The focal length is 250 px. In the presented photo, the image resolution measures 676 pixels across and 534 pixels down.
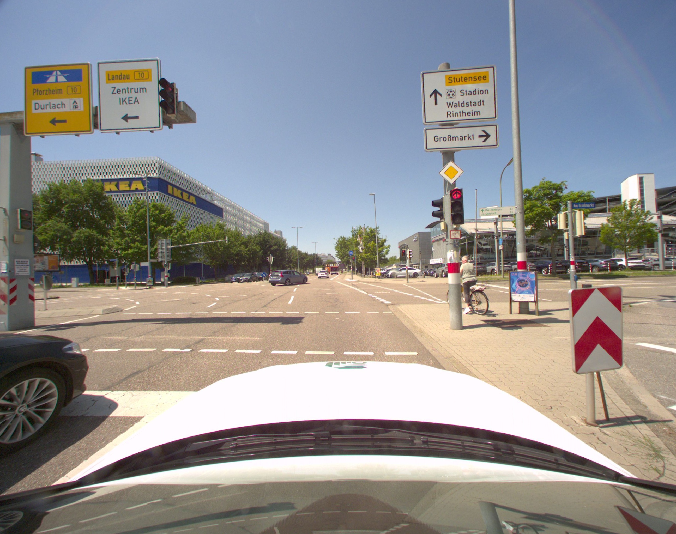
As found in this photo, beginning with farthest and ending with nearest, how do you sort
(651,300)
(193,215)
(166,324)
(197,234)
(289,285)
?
(193,215) > (197,234) > (289,285) > (651,300) > (166,324)

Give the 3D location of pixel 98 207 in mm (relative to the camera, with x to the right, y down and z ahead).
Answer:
(-44237, -10411, 45761)

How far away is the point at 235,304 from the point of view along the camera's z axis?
11.0 m

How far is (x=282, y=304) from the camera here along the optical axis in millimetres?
10437

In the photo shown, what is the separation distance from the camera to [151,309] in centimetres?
1038

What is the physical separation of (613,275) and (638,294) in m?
12.1

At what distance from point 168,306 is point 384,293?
1019 centimetres

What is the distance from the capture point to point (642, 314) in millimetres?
6840

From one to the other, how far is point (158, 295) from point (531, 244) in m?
69.5

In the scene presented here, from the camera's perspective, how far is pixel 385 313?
26.5 feet

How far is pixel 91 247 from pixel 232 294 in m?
43.9

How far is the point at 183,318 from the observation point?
7904 millimetres

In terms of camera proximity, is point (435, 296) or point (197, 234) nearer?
point (435, 296)

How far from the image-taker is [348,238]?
66.8 metres

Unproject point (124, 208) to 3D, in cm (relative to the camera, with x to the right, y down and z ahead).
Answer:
(-4458, -1153, 5156)

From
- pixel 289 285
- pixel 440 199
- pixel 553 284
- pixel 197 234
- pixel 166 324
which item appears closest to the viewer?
pixel 440 199

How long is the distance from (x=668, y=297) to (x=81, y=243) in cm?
6442

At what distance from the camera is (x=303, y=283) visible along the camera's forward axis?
2547cm

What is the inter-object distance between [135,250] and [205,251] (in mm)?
12971

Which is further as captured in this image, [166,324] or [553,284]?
[553,284]

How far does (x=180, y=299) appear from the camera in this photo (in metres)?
13.8

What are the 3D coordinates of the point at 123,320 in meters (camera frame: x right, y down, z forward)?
(-6.88, 1.69, 7.92)
